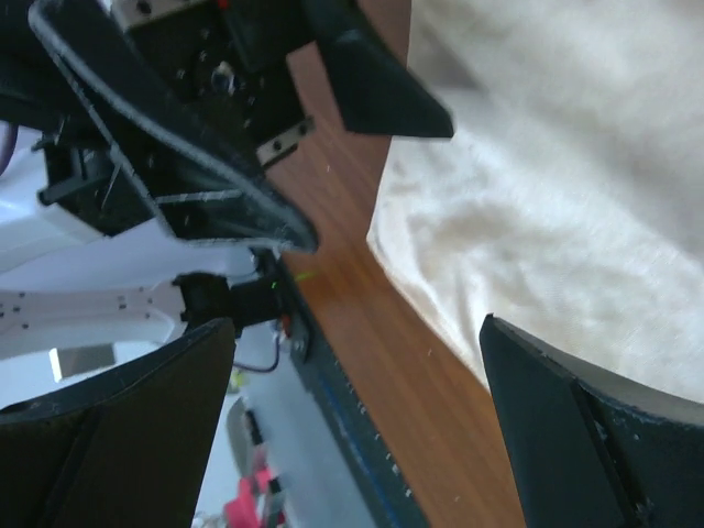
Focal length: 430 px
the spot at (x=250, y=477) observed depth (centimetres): 104.9
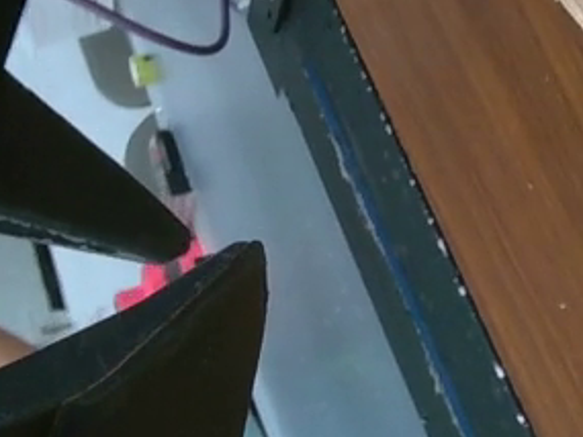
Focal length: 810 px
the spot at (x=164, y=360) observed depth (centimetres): 10.2
